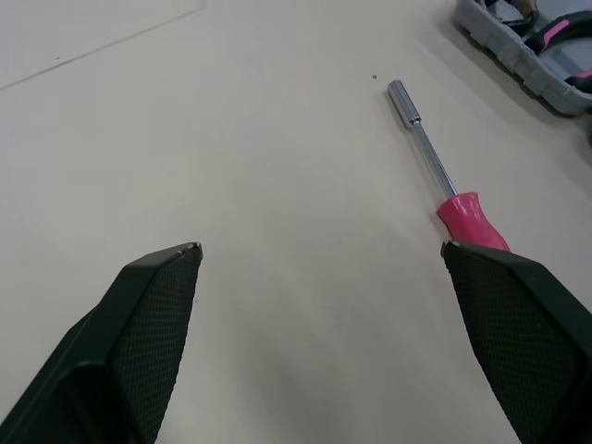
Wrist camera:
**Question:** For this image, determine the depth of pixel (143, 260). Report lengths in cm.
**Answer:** 8.1

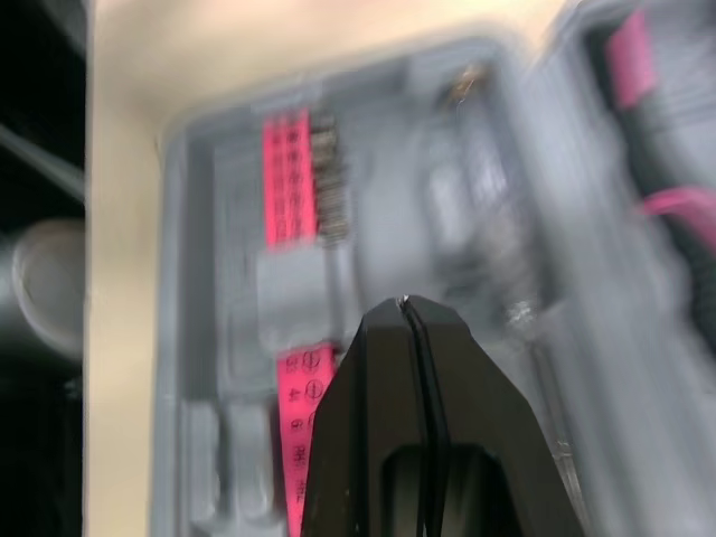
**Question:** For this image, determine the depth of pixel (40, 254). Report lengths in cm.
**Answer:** 23.8

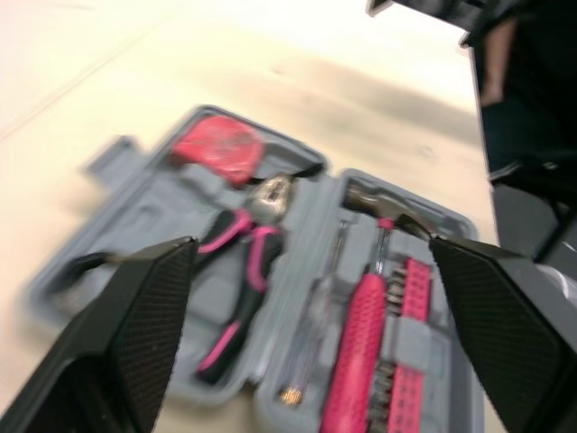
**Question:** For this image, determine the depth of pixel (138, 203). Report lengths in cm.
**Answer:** 22.9

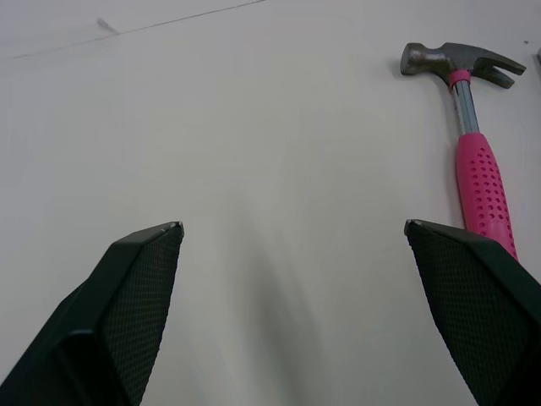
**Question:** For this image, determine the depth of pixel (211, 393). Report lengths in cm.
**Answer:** 13.9

